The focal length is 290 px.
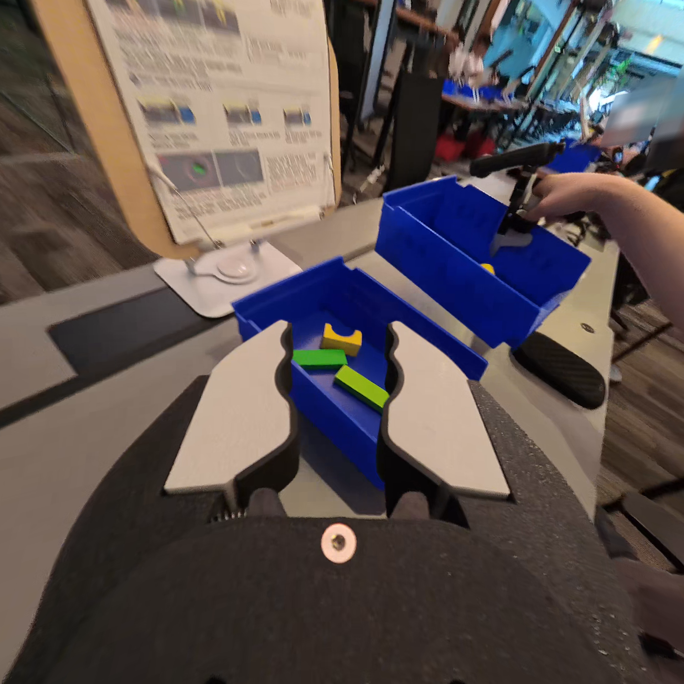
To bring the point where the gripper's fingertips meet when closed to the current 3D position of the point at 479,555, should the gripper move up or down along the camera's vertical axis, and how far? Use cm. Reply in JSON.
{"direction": "down", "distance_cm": 4.4}

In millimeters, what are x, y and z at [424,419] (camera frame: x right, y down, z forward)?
(23, 21, 79)

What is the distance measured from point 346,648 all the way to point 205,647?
0.062ft

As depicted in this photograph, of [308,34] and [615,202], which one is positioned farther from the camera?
[615,202]

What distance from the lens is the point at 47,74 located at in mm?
2733

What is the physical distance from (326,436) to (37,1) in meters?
0.451

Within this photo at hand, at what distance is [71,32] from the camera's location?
223 millimetres

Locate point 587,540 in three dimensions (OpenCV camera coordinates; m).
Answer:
(0.046, 0.037, 0.054)

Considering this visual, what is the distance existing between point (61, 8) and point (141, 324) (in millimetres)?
312

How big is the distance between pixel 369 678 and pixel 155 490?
0.165 ft

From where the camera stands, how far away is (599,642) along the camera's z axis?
4.3 centimetres

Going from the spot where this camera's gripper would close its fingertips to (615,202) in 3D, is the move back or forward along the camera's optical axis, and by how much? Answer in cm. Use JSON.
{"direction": "forward", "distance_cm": 25.6}

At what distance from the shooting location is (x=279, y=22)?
1.108 feet

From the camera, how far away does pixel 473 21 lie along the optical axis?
4.649m

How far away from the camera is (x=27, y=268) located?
1.299m

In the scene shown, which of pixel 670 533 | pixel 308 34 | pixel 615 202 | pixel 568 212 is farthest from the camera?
pixel 670 533

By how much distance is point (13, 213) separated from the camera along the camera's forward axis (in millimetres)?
1493

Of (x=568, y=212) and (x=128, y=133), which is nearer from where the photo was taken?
(x=128, y=133)

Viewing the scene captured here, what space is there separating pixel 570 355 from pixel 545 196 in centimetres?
33.0

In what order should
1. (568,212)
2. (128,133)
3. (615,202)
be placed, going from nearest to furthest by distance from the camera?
1. (128,133)
2. (615,202)
3. (568,212)

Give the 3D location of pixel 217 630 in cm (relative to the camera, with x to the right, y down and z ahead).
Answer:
(-1.7, 4.0, 4.0)

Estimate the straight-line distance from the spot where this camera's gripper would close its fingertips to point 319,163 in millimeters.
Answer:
413

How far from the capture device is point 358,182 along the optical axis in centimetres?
287.3

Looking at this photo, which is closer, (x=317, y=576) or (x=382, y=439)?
(x=317, y=576)

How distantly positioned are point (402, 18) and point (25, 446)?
9.605 ft

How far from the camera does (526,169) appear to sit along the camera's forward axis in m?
0.459

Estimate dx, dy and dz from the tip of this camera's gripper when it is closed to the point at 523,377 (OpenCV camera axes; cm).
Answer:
(34.7, 7.5, 40.3)
